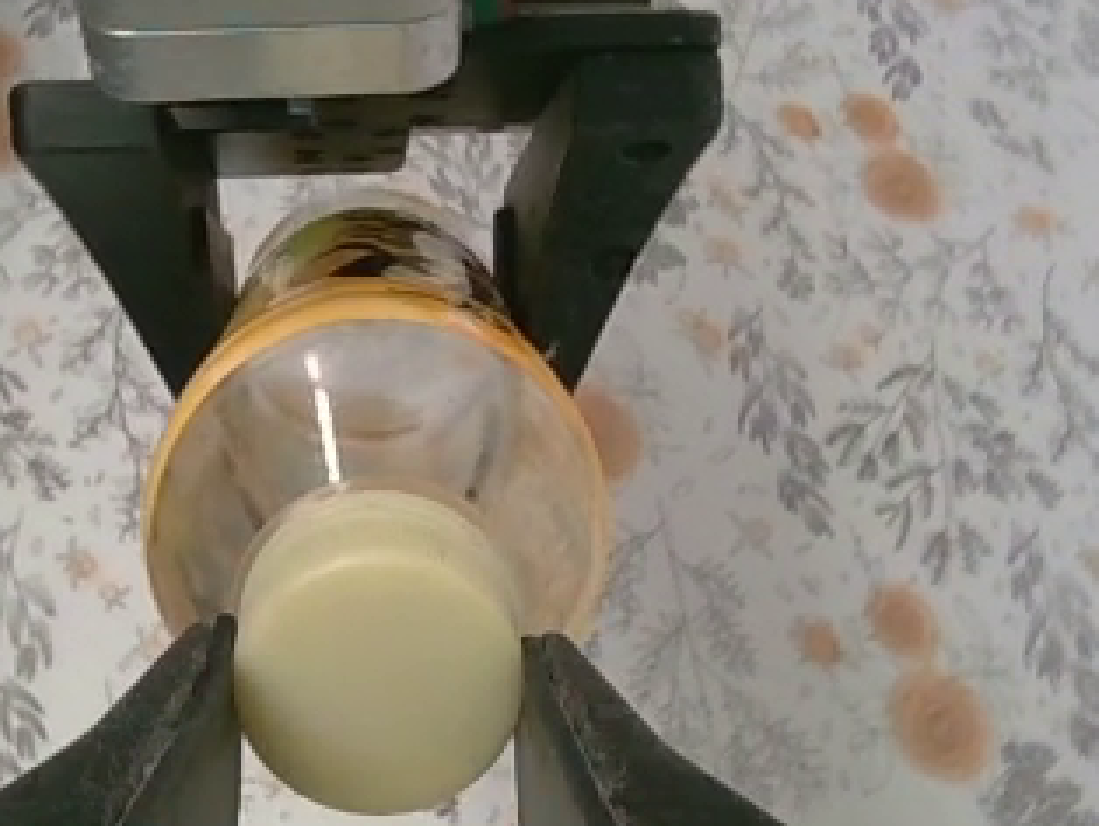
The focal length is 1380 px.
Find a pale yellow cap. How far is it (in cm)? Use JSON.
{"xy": [379, 645], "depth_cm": 14.2}
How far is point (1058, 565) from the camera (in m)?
0.560
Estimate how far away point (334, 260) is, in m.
0.192
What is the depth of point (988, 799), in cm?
50.6
